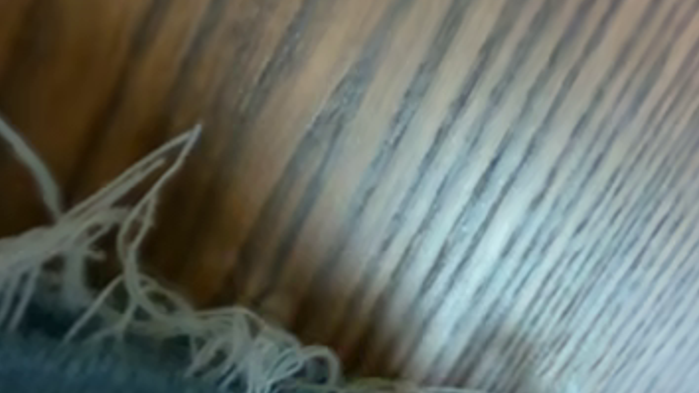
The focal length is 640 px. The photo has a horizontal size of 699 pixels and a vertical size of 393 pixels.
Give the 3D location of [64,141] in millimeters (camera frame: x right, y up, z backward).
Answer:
(-32, 6, -71)

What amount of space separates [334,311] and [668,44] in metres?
0.058

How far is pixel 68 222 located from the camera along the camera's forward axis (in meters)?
0.074

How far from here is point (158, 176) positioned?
0.076 metres

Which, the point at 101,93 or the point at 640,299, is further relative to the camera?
the point at 640,299

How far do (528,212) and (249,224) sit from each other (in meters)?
0.039

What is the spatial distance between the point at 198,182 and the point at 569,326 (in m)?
0.063

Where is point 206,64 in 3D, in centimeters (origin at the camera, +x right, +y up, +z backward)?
(-1.6, 1.5, -7.2)

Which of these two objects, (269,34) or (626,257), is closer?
(269,34)

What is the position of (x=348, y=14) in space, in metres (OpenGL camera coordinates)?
(0.000, 0.021, -0.074)

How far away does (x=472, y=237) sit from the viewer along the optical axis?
9.0cm

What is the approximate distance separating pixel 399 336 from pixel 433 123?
3.3cm

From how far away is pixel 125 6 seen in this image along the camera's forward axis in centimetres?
6.8

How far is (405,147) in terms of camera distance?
8.2 centimetres

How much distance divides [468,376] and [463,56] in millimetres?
51

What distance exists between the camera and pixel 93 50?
69 millimetres

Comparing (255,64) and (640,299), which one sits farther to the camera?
(640,299)

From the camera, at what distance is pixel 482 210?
89 mm

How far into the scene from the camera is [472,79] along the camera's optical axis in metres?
0.081

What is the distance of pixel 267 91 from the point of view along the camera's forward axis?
0.075m
